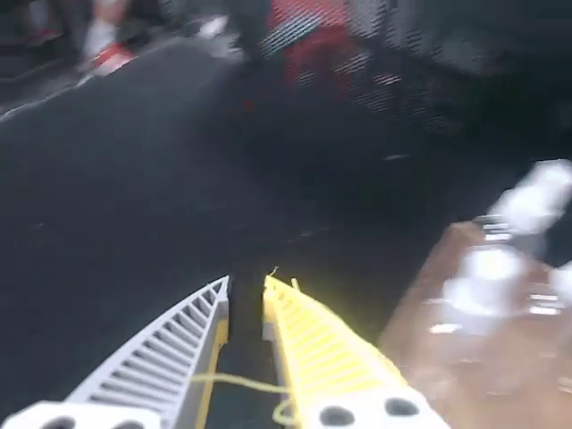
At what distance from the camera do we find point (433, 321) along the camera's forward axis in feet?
0.99

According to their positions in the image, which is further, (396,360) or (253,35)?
(253,35)

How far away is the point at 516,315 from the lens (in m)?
0.31

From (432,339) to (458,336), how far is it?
20 millimetres

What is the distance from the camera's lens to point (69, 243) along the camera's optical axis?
1.077 feet

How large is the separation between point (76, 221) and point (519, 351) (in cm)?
35.6

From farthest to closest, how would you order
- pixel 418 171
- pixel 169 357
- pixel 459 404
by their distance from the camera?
pixel 418 171 → pixel 459 404 → pixel 169 357

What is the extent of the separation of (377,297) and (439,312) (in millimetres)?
46

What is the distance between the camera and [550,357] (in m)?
0.28

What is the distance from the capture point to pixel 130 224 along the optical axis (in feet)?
1.13

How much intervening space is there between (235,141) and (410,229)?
0.19 metres

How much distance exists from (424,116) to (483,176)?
10.0 cm

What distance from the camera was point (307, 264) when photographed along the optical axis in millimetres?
327

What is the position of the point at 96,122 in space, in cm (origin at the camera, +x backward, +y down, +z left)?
(-42.5, -9.0, 18.6)

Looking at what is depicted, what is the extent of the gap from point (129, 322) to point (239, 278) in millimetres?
84

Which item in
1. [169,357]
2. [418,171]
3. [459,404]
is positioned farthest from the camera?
[418,171]

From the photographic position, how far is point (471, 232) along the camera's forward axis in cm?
35.8

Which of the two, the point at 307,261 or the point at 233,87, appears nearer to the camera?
the point at 307,261

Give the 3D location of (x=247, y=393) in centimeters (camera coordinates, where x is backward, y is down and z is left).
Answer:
(-26.0, 11.7, 1.8)

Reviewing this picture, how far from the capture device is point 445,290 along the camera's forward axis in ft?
1.05

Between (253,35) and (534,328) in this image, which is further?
(253,35)

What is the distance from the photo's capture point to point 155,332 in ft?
0.31

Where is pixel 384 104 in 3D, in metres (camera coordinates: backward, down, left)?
(-0.471, -0.121, -0.126)
